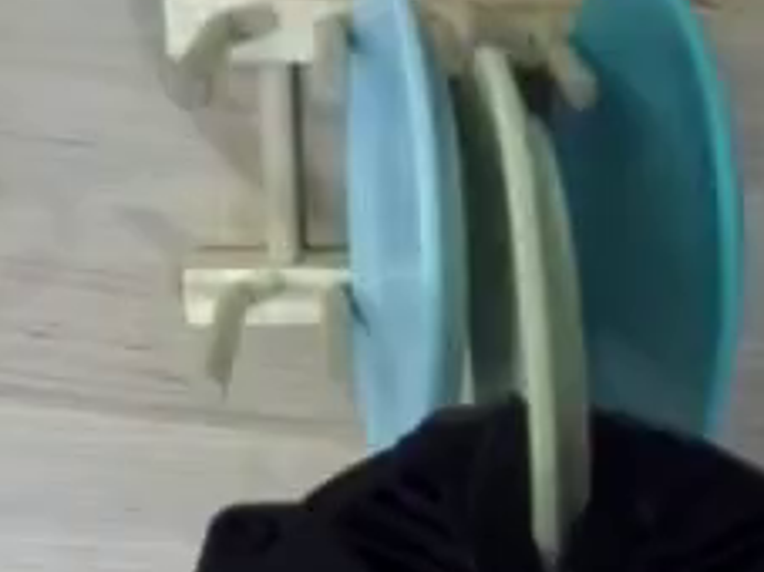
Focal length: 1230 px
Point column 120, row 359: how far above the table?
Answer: 0 mm
